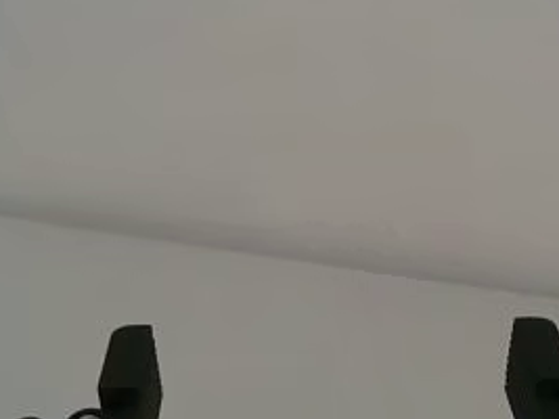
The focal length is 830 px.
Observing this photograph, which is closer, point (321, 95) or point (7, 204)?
point (321, 95)

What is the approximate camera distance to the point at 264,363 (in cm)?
37.9

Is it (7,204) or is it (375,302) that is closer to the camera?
(375,302)

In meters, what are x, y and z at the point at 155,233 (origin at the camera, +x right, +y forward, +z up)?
(-0.074, 0.494, -0.015)

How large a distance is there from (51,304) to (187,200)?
0.103 metres

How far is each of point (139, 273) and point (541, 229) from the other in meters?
0.214

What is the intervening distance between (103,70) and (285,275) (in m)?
0.148

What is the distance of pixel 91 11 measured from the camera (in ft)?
1.431

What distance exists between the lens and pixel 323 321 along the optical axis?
40.6cm

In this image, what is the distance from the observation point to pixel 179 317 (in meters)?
0.408

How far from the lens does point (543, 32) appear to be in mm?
380

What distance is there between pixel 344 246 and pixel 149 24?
0.159 m

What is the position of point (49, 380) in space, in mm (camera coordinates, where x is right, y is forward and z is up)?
(-103, 367, -77)

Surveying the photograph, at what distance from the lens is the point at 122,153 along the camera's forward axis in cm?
47.4

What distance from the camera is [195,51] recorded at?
0.430 meters

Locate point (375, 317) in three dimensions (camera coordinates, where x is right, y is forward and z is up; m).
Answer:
(0.048, 0.410, -0.054)

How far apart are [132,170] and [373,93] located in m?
0.150

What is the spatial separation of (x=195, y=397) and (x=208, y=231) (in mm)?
143

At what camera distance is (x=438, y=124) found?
0.415 m

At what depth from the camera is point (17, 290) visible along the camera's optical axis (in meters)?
0.424
